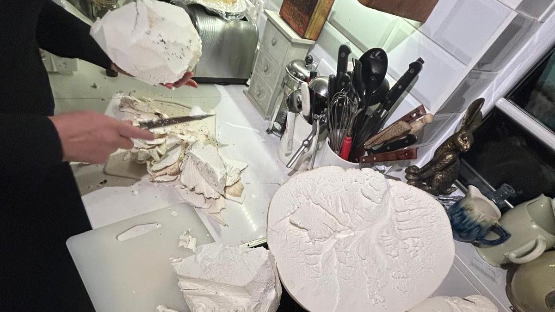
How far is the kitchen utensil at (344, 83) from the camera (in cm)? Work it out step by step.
Edges: (345, 73), (345, 91)
Actual size across the view ≈ 4.3 cm
Size in the image = 91 − 73 = 18 px
Focal length ≈ 310 px
Distance = focal length × actual size / size in the image = 310 × 4.3 / 18 = 74.1 cm
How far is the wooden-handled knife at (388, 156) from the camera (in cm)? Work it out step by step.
Edges: (359, 158), (417, 152)
Actual size across the view ≈ 12.8 cm
Size in the image = √((417 − 359)² + (158 − 152)²) = 58 px
Distance = focal length × actual size / size in the image = 310 × 12.8 / 58 = 68.4 cm
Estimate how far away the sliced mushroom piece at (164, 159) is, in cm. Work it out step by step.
Edges: (152, 171), (183, 145)
Actual size across the view ≈ 10.2 cm
Size in the image = √((183 − 152)² + (171 − 145)²) = 40 px
Distance = focal length × actual size / size in the image = 310 × 10.2 / 40 = 79.0 cm
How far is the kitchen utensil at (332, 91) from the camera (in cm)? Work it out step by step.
Edges: (331, 74), (328, 105)
Actual size across the view ≈ 7.6 cm
Size in the image = √((331 − 328)² + (105 − 74)²) = 31 px
Distance = focal length × actual size / size in the image = 310 × 7.6 / 31 = 76.0 cm
